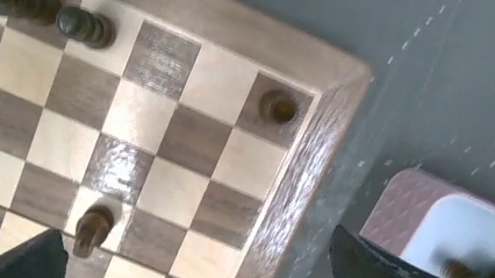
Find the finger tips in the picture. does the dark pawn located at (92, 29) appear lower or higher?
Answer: Higher.
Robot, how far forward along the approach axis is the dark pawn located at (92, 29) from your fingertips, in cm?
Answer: 8.9 cm.
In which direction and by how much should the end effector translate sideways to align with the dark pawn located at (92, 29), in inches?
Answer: 1.8 in to the left.
